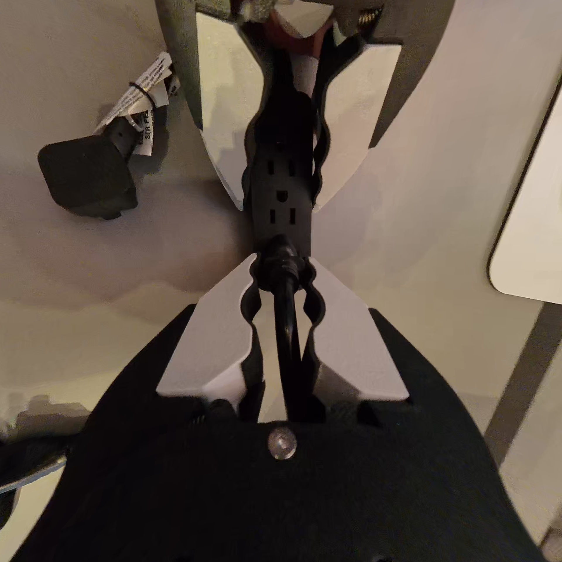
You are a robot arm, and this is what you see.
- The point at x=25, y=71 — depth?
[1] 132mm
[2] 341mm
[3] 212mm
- [1]
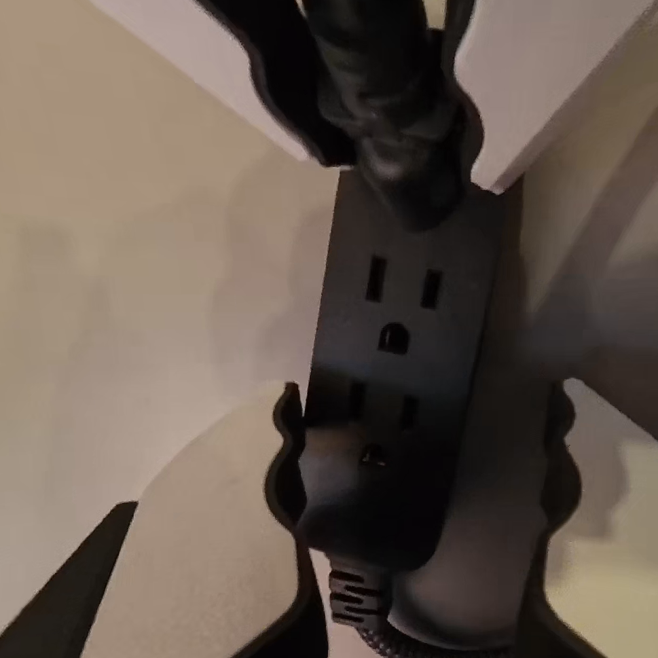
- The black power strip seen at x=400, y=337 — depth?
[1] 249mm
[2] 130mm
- [2]
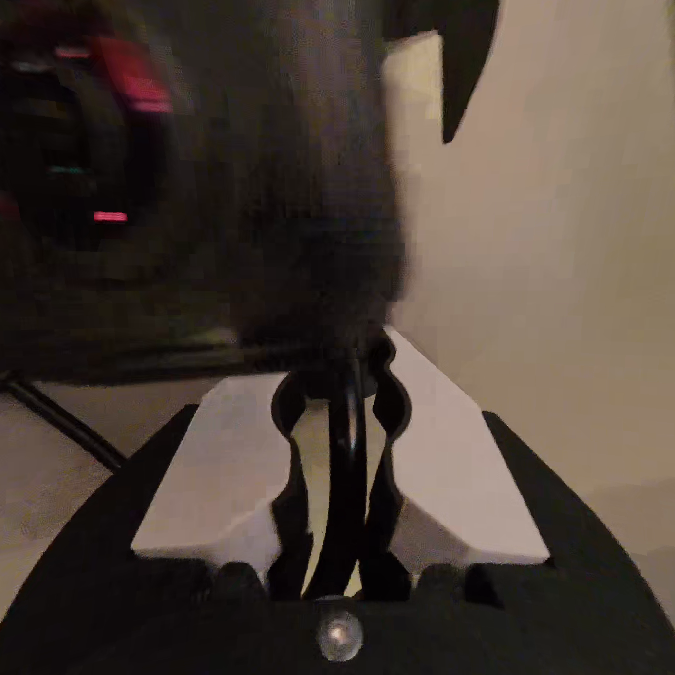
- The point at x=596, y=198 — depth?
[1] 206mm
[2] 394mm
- [1]
